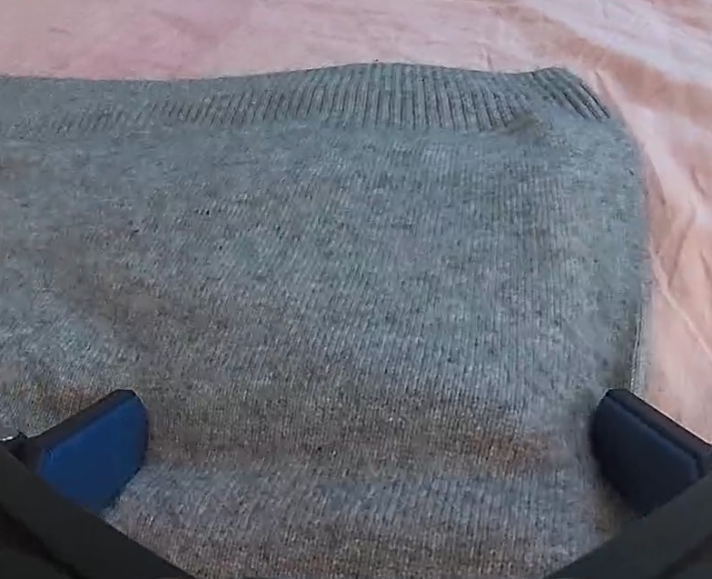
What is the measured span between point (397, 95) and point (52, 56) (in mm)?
257

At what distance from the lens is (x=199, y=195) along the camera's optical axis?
203 millimetres

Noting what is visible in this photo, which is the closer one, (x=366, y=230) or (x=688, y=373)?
(x=688, y=373)

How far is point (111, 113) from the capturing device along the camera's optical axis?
0.895 ft

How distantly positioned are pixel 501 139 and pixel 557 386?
10.4cm

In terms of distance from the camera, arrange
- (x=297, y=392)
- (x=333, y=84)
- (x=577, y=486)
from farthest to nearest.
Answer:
1. (x=333, y=84)
2. (x=297, y=392)
3. (x=577, y=486)

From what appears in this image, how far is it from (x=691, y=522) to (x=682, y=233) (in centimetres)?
14.6

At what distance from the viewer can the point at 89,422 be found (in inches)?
4.22

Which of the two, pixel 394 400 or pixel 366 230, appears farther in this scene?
pixel 366 230

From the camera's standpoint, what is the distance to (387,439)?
0.137m

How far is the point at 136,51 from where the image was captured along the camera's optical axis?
36.6 cm

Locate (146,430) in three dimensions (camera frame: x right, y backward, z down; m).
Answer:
(-0.045, -0.140, 0.031)

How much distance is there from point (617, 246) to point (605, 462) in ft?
0.244

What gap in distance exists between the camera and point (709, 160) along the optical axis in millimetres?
219

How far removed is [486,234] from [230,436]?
0.084 m

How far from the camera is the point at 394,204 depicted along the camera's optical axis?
189 millimetres

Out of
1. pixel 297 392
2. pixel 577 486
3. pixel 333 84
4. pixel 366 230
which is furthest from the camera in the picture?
pixel 333 84

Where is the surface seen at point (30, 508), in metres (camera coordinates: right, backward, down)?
(-0.038, -0.070, 0.026)

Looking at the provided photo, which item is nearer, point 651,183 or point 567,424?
point 567,424

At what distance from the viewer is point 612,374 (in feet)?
0.488

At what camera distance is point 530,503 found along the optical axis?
12.0 centimetres

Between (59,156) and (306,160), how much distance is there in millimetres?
102

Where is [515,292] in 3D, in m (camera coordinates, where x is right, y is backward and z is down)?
(0.038, -0.161, 0.001)
